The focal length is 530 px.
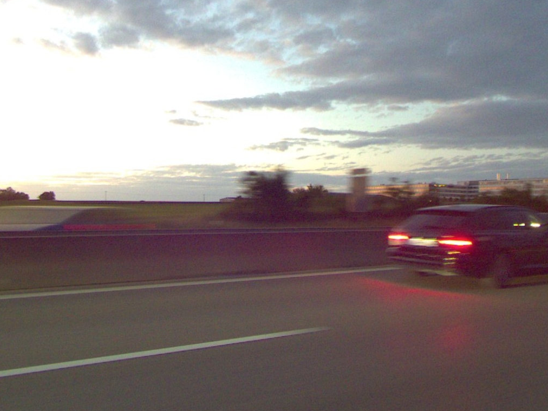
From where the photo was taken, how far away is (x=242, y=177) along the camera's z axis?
1623 inches

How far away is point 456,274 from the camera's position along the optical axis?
9407 millimetres

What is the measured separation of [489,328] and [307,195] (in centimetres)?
3686

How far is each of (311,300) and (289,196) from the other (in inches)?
1367

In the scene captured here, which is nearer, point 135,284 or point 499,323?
point 499,323

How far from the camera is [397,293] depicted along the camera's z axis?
9.12m

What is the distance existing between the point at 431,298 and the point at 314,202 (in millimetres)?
36362

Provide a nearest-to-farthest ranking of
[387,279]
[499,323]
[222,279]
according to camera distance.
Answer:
1. [499,323]
2. [387,279]
3. [222,279]

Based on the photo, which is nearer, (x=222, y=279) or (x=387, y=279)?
(x=387, y=279)

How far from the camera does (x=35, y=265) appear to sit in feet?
27.3

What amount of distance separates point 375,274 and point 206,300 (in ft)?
8.90

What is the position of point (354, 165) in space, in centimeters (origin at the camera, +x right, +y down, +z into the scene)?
(645, -309, 4473)

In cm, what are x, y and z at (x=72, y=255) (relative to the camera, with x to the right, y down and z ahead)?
(-345, 83, 878)

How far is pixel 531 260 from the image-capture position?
10842 mm

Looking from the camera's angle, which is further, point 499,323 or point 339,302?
point 339,302

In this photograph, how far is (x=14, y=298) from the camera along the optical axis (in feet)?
24.1

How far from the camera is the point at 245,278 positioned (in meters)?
10.2

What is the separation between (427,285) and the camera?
888 cm

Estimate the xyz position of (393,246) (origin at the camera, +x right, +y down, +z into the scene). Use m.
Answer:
(1.84, 0.62, 8.69)

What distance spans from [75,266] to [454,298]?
620 cm

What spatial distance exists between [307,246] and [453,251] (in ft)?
11.4

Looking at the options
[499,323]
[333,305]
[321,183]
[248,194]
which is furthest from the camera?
[321,183]

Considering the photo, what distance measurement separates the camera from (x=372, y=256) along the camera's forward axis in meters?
8.80
